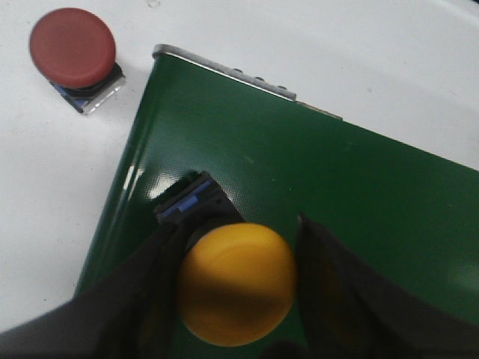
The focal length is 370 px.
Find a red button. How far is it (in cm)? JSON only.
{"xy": [72, 44], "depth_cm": 17.6}
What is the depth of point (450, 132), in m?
0.324
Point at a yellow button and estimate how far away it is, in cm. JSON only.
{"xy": [236, 277], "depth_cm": 11.0}
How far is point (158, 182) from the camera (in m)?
0.189
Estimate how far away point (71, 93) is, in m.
0.212
